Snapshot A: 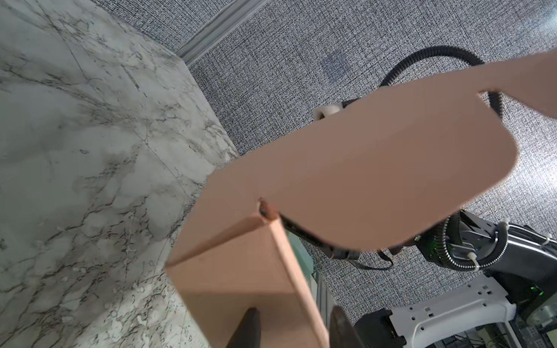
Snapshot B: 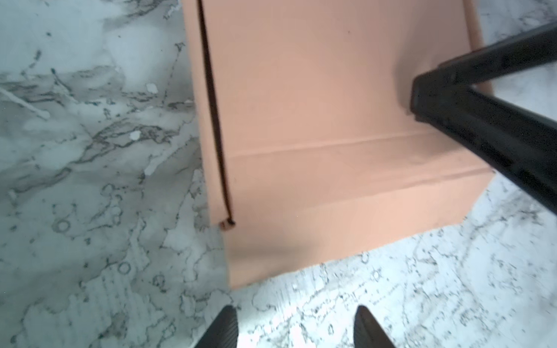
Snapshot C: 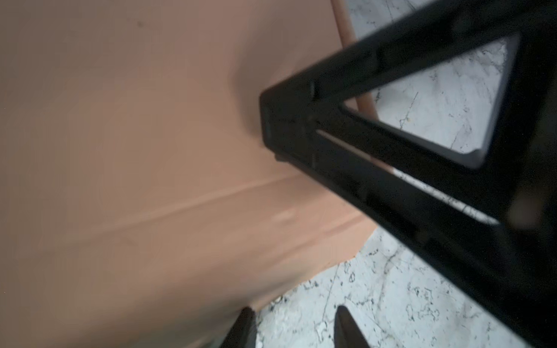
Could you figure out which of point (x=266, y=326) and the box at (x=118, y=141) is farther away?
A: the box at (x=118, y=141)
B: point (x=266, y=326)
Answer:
B: point (x=266, y=326)
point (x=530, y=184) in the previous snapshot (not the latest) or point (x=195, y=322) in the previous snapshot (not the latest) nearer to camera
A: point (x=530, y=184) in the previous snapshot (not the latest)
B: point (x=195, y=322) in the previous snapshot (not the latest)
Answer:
A: point (x=530, y=184) in the previous snapshot (not the latest)
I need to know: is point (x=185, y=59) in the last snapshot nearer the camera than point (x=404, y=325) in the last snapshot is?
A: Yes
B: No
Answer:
A: Yes
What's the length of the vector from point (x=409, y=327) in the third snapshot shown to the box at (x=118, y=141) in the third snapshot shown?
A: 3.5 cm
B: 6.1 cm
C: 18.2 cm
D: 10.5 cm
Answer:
C: 18.2 cm
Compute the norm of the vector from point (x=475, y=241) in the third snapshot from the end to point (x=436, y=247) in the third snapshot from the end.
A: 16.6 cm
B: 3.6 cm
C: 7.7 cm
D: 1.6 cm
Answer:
C: 7.7 cm
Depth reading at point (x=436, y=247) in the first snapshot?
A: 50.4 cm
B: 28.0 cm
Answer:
B: 28.0 cm
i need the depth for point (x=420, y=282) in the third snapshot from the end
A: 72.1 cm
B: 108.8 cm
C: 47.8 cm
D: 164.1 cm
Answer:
A: 72.1 cm
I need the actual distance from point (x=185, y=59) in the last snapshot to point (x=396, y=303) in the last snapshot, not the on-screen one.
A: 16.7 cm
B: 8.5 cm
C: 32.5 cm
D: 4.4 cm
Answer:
A: 16.7 cm
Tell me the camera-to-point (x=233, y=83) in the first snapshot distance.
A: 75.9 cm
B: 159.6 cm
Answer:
A: 75.9 cm
